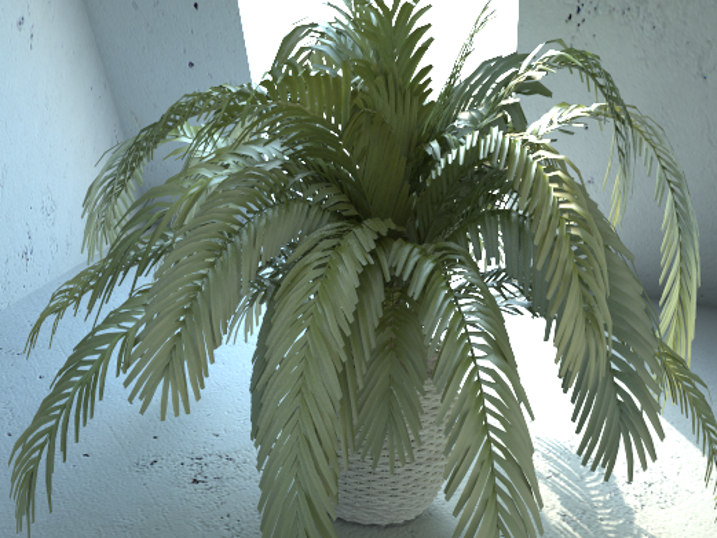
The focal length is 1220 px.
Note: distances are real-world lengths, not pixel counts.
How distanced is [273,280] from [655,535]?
798mm

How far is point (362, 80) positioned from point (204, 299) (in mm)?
445

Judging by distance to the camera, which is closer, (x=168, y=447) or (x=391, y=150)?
(x=391, y=150)

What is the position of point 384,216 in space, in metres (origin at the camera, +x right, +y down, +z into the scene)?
(0.04, -0.08, 1.93)

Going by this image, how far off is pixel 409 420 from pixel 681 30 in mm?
1354

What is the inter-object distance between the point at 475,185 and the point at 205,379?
94cm

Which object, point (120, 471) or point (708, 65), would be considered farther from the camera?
point (708, 65)

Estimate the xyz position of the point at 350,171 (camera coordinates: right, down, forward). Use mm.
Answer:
(-14, -150, 1881)

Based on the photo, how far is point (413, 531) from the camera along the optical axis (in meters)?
2.03

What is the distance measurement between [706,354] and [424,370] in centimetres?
147

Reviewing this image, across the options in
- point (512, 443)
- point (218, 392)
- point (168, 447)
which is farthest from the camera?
point (218, 392)

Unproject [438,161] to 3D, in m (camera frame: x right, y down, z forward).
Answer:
(0.12, -0.17, 1.94)

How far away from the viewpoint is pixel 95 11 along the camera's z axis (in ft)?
10.0

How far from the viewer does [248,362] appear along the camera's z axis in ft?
8.81

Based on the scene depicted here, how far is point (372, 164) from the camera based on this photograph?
1863 millimetres

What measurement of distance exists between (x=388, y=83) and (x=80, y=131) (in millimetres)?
1580

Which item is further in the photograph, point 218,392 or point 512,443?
point 218,392

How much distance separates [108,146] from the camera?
3.32m

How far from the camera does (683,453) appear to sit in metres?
2.46

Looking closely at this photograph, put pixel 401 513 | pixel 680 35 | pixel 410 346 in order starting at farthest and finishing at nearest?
pixel 680 35 > pixel 401 513 > pixel 410 346

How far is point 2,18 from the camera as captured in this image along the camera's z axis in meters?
2.64

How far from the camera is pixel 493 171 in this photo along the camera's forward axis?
1.80 m

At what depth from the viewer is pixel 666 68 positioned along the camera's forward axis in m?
2.80
